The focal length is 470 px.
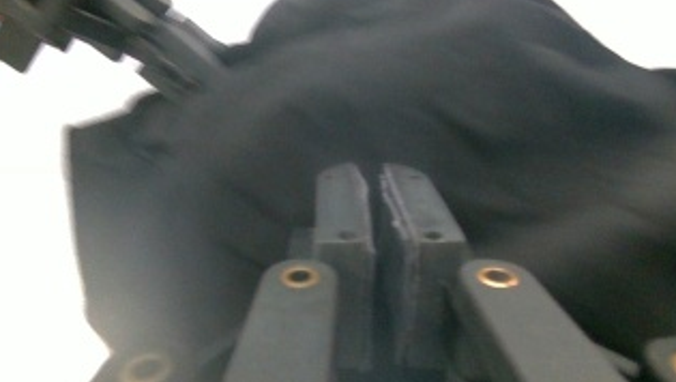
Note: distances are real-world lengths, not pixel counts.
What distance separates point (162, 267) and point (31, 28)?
0.085 metres

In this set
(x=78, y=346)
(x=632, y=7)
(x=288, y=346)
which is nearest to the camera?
(x=288, y=346)

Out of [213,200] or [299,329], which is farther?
[213,200]

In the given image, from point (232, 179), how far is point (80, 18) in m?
0.074

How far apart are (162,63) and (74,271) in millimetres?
82

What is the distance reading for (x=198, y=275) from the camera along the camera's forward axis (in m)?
0.138

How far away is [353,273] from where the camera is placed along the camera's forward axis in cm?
7.7

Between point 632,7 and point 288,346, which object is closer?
point 288,346

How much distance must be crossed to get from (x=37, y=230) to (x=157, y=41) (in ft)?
0.292

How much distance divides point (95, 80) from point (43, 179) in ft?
0.235

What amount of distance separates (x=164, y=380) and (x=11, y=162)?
20.6 cm

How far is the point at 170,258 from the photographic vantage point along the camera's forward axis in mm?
140

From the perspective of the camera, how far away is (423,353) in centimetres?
8.1

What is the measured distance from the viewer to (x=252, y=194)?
143 millimetres

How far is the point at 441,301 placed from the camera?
7.9cm

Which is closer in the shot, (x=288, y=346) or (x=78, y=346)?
(x=288, y=346)

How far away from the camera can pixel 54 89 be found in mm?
245

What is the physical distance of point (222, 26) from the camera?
0.869 ft

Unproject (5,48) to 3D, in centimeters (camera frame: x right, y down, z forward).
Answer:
(-11.5, -4.9, 15.5)

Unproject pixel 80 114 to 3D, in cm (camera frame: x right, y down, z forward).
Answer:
(-12.8, -3.8, 22.6)

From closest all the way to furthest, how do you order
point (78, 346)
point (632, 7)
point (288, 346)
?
point (288, 346), point (78, 346), point (632, 7)

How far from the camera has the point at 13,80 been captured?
25.9cm

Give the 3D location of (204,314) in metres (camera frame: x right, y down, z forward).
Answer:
(-0.037, 0.035, 0.132)
